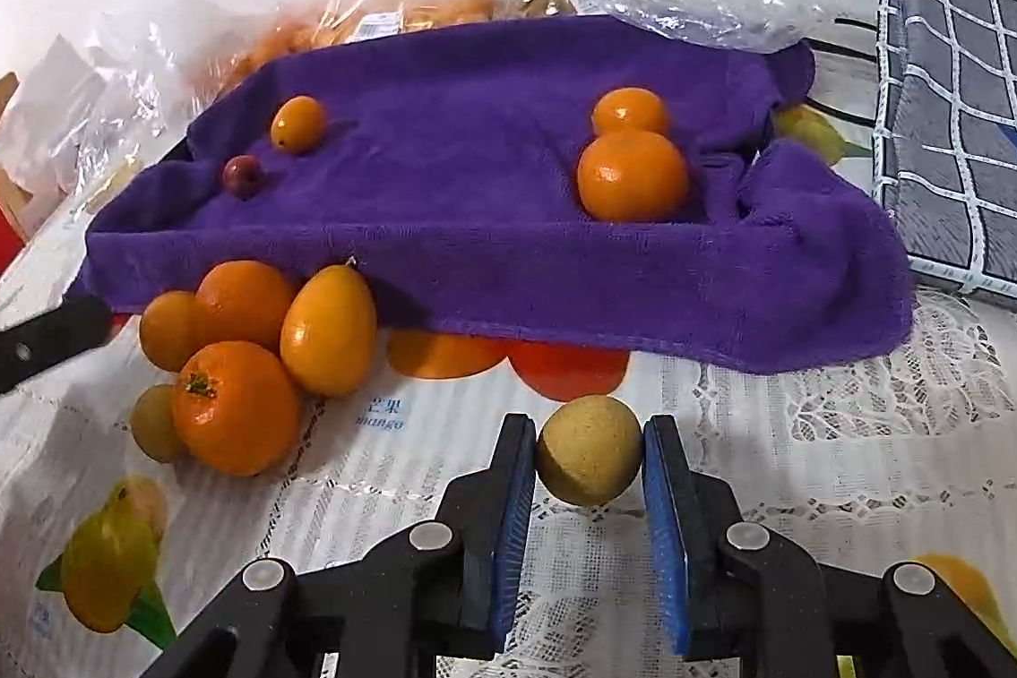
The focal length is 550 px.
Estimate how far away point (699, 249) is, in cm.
14.9
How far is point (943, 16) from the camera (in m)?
0.238
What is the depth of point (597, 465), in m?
0.107
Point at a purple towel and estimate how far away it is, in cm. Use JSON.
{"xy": [441, 172], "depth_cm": 24.7}
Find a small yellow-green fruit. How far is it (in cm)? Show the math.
Location: (590, 442)
Opposite edges: (582, 505), (595, 395)
Apparent size = sqrt((595 - 582)**2 + (505 - 395)**2) = 111 px
Physical size ~ 2.4 cm
Depth = focal length * physical size / apparent size = 550 * 2.4 / 111 = 11.9 cm
